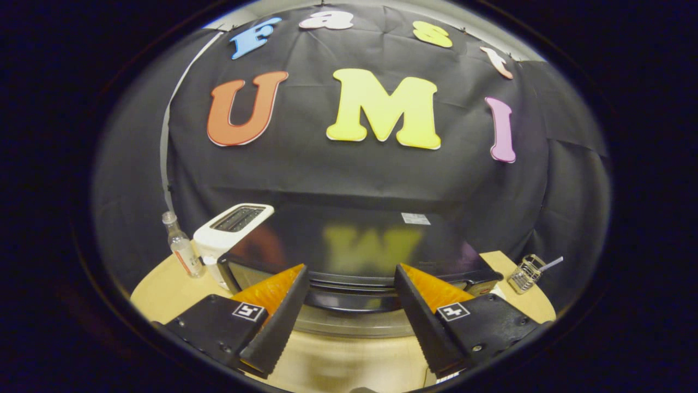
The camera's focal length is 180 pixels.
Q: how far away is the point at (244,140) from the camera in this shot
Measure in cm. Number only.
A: 46.0
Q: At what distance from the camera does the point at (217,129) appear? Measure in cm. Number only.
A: 43.1
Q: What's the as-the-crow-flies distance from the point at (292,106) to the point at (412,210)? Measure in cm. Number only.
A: 53.9
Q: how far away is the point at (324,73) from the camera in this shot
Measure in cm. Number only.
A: 43.0
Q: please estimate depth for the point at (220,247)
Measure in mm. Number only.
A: 215
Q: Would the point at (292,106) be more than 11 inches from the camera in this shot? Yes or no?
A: yes
